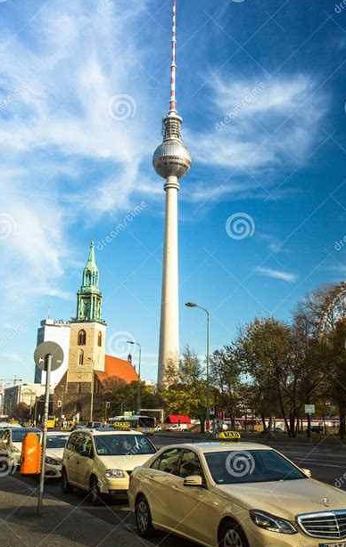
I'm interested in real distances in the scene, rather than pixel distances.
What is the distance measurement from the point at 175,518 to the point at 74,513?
3.54m

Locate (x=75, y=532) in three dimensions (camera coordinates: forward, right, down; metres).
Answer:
(8.44, -1.46, 3.87)

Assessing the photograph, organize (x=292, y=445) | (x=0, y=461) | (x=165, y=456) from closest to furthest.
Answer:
1. (x=165, y=456)
2. (x=0, y=461)
3. (x=292, y=445)

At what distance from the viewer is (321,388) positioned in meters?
45.3

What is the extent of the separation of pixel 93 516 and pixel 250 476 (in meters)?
4.11

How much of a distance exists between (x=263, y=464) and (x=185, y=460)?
1.10m

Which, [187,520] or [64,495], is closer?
[187,520]

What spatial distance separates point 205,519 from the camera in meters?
6.70

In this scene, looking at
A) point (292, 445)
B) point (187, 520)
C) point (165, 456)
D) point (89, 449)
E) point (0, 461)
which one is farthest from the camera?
point (292, 445)

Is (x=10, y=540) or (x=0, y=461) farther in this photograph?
(x=0, y=461)

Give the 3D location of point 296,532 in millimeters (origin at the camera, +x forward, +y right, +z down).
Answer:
(5746, 1262, 2649)

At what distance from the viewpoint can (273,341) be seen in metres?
47.0

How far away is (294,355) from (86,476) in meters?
36.4

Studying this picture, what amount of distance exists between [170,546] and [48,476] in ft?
30.4

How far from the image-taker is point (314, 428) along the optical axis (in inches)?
2934

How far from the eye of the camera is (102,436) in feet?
41.5

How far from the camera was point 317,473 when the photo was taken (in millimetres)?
16989

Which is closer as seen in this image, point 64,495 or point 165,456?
point 165,456

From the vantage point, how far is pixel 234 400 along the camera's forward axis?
5267 cm

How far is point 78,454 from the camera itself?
1276 cm

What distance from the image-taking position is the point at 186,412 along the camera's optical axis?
65.5 meters

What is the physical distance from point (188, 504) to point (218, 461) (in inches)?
25.8

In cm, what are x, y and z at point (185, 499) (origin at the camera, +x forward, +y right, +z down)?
(721, 16, 289)
